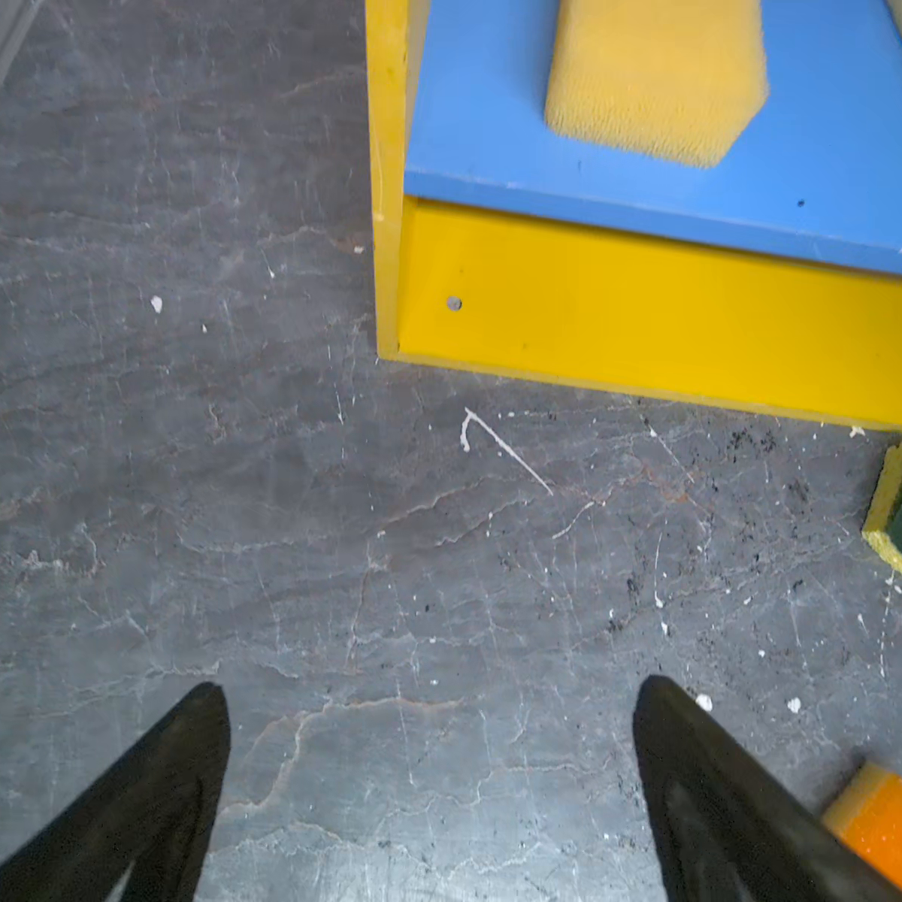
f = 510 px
1. Suppose a hand passes sideways just in front of the lens, blocking the orange sponge seen at x=882, y=821 earlier than the yellow sponge seen at x=657, y=73. From which side, left or right, did it enter? Format: JSON
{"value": "right"}
2. In the camera image, if the gripper moves a little to the left, is it moving away from or toward the yellow sponge seen at x=657, y=73? Format: JSON
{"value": "away from"}
3. If the orange sponge seen at x=882, y=821 were slid left in the camera's view with the gripper held still, would the two get closer? Format: JSON
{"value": "yes"}
